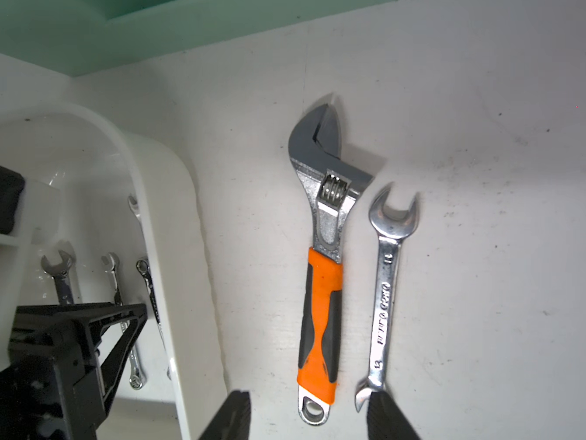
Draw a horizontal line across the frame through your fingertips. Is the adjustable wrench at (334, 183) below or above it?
above
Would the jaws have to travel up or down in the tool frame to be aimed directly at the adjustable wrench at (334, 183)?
up
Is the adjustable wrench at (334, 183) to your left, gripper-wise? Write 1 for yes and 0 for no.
0
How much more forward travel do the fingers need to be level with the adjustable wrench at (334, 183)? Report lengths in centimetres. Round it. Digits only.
11
